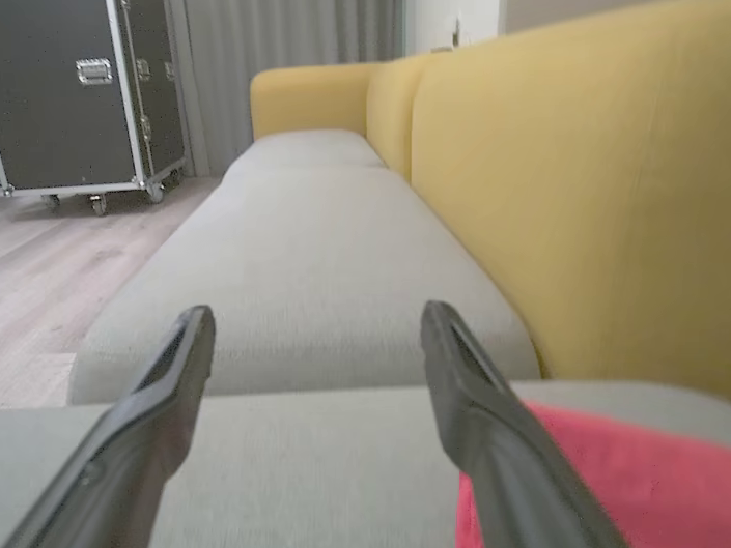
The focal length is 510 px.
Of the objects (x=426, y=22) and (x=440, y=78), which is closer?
(x=440, y=78)

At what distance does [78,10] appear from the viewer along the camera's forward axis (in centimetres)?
213.0

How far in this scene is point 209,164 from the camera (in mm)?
3485

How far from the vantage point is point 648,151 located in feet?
1.600

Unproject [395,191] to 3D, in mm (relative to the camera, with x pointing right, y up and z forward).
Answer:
(66, 190, 1183)

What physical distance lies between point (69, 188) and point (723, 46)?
2618mm

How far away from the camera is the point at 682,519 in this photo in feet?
0.683

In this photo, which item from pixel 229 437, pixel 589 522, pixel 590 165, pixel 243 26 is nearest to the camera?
pixel 589 522

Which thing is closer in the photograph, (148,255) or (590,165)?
(590,165)

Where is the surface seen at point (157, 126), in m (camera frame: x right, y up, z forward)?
(-1.129, 0.800, 2.669)

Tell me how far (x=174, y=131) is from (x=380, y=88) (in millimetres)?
1496

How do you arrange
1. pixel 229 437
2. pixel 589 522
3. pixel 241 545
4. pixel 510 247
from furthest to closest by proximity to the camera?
1. pixel 510 247
2. pixel 229 437
3. pixel 241 545
4. pixel 589 522

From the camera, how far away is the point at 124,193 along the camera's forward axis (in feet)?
9.255

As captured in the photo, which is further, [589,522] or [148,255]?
[148,255]

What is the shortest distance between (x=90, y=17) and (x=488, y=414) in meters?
2.674

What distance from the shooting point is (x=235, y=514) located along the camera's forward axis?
0.279 m

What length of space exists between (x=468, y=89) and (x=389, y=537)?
0.870 m

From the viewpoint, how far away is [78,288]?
157.2 centimetres

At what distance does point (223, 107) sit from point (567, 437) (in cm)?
353.2

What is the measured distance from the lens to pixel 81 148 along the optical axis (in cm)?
232.7

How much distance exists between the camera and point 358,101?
8.515 feet

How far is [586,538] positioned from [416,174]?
4.722 feet

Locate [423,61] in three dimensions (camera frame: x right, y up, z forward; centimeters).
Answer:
(16.8, 62.8, 153.7)
